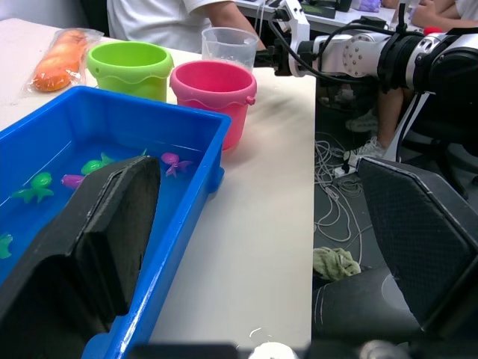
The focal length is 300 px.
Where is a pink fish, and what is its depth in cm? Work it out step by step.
Pixel: (169, 158)
Edge pixels: (170, 174), (178, 155)
Apparent size = √((178 - 170)² + (174 - 155)²) = 21 px
Actual size ≈ 2.6 cm
Depth = focal length · actual size / apparent size = 300 · 2.6 / 21 = 37.1 cm
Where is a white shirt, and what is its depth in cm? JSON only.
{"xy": [172, 24], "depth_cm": 88.3}
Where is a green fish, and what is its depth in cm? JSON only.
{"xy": [39, 190], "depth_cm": 30.1}
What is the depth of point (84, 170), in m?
0.336
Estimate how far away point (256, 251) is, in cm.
29.8
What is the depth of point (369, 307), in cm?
38.4
